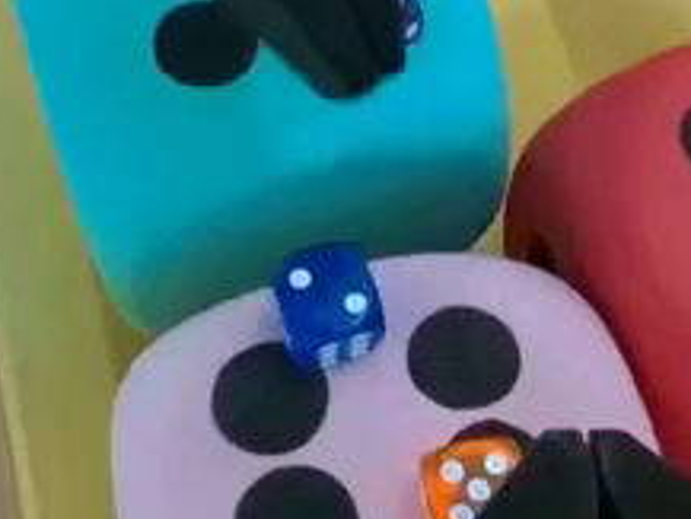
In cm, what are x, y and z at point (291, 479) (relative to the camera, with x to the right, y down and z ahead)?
(-0.7, 3.1, 15.0)

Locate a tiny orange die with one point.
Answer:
(472, 482)

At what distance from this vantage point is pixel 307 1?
120mm

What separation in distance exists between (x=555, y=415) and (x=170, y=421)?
0.057 metres

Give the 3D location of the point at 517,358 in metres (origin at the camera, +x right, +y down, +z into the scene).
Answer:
(0.027, 0.015, 0.158)

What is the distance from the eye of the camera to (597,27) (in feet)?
0.930

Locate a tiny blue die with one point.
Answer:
[323,313]

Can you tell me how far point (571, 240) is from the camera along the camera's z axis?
0.589 ft

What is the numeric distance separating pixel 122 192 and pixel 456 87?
5.8 cm

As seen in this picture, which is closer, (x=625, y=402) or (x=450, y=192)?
(x=625, y=402)

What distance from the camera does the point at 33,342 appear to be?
24.5 cm

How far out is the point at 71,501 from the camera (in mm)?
231

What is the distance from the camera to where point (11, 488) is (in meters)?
0.232

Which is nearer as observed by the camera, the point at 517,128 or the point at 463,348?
the point at 463,348

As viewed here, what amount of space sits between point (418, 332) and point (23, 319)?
12.1cm

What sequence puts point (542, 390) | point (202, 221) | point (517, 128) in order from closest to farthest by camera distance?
point (542, 390) < point (202, 221) < point (517, 128)

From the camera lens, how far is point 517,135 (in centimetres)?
26.8

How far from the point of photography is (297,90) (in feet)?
0.577
